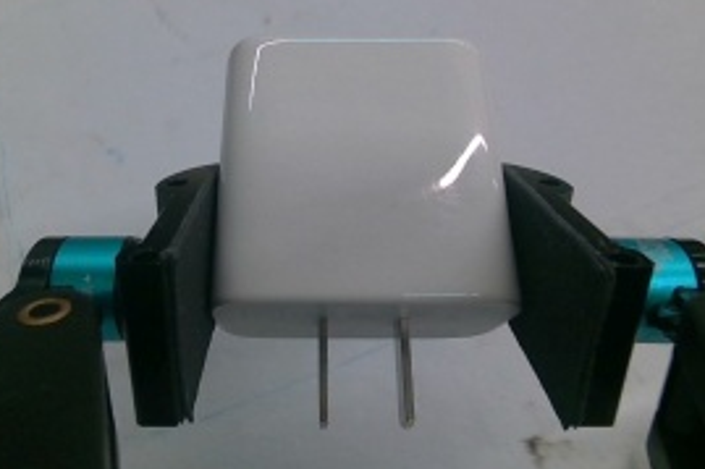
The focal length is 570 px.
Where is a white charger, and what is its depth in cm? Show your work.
Location: (365, 231)
Opposite edges: (218, 230), (509, 230)
Apparent size = 509 - 218 = 291 px
Real size ≈ 4.8 cm
Distance from the camera = focal length · real size / apparent size = 570 · 4.8 / 291 = 9.4 cm
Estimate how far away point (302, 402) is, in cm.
15.1
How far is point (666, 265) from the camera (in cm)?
8.0
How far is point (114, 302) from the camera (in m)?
0.081
